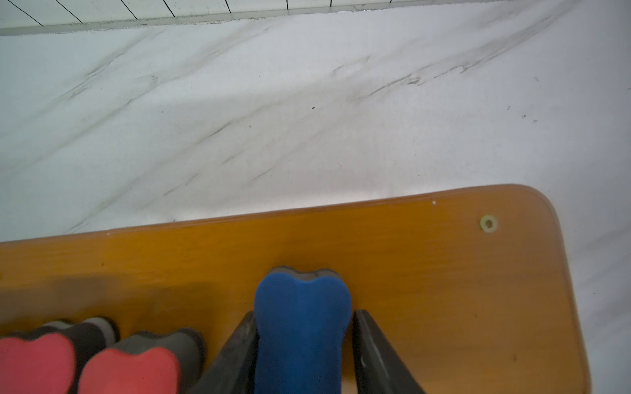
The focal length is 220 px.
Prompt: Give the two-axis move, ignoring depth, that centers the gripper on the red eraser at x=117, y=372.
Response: 7.2 cm left, then 0.4 cm down

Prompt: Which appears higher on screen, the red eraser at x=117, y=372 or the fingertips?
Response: the fingertips

